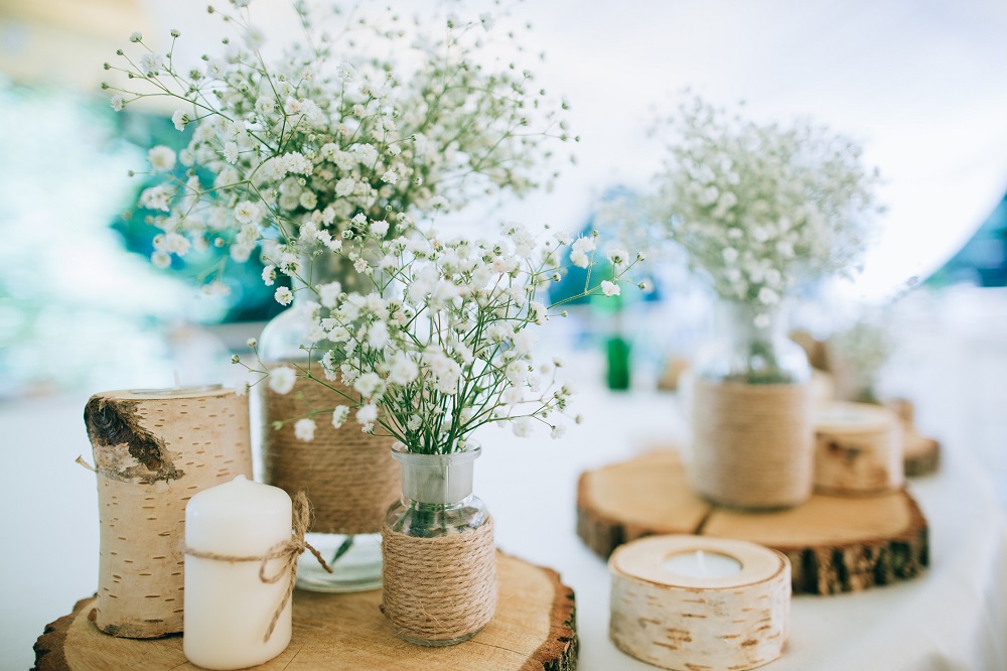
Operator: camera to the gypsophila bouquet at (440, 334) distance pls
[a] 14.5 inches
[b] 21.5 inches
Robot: [a] 14.5 inches
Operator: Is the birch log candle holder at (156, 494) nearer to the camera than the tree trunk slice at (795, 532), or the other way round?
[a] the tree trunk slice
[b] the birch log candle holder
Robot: [b] the birch log candle holder
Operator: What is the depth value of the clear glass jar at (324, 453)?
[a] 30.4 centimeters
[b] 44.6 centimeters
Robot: [b] 44.6 centimeters
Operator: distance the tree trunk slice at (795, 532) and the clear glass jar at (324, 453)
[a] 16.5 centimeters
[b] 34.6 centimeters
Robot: [b] 34.6 centimeters
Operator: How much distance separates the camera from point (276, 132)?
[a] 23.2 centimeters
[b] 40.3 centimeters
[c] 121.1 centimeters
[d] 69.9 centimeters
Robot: [b] 40.3 centimeters
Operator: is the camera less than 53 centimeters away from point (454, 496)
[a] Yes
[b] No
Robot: [a] Yes
